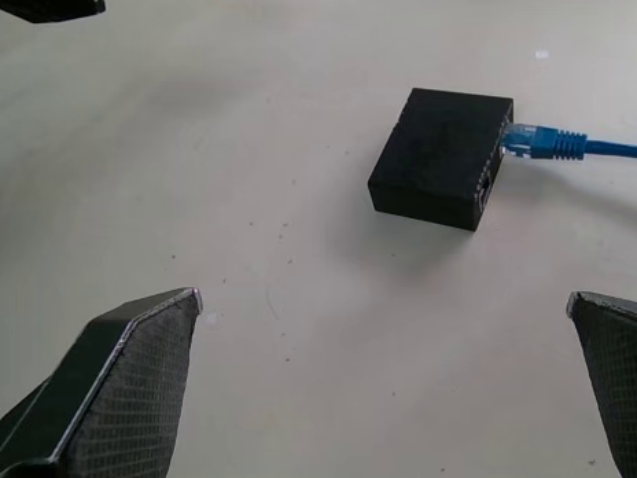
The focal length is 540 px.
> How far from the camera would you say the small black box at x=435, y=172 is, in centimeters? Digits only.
20.8
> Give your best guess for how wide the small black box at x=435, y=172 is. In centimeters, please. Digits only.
4.5
